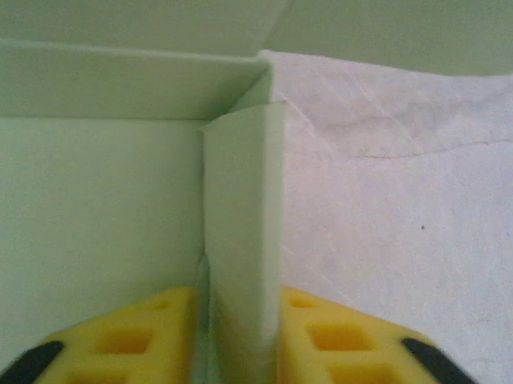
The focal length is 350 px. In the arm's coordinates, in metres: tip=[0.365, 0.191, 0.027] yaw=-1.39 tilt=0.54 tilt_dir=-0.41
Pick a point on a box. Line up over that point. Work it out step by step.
Box: at (114, 129)
Where the gripper would land: (230, 303)
Error right in the picture ~ -0.029 m
Error up in the picture ~ 0.047 m
Picture right, in the arm's axes = (cos(yaw), sin(yaw)) = (cos(-1.39), sin(-1.39)) = (0.180, -0.984)
Picture up, in the arm's axes = (-sin(yaw), cos(yaw)) = (0.984, 0.180)
Move = error right * picture right + error up * picture up = -0.029 * (0.180, -0.984) + 0.047 * (0.984, 0.180) = (0.041, 0.037) m
Goal = tip + move = (0.365, 0.191) + (0.041, 0.037) = (0.406, 0.228) m
Distance to move = sqrt(0.041**2 + 0.037**2) = 0.055 m
Lined up to begin with (within 0.02 m)? 0.055 >= 0.02, so no
